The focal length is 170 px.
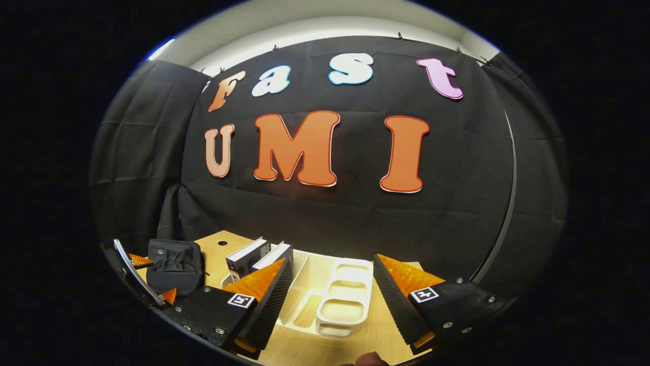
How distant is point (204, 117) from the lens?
28.98 inches

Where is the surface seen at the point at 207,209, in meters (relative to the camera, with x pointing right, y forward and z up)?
(-0.802, 0.880, -0.170)

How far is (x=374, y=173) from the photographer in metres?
0.54

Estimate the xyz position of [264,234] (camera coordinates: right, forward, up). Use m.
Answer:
(-0.309, 0.757, -0.269)

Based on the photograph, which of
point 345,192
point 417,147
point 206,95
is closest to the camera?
point 417,147

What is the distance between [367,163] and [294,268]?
456 mm

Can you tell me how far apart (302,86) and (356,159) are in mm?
412

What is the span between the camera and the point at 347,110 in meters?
0.51

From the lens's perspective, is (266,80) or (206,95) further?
(206,95)

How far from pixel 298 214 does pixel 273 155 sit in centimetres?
29.1

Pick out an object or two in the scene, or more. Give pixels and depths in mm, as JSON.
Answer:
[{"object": "bookshelf", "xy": [337, 300], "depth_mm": 270}]

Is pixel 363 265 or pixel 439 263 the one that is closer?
pixel 363 265

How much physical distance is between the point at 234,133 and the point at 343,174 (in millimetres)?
568

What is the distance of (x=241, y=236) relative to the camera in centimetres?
82.3

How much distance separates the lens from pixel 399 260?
592mm

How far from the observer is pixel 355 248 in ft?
2.08

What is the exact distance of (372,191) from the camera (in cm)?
55.4

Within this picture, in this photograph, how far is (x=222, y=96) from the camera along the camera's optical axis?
674 millimetres
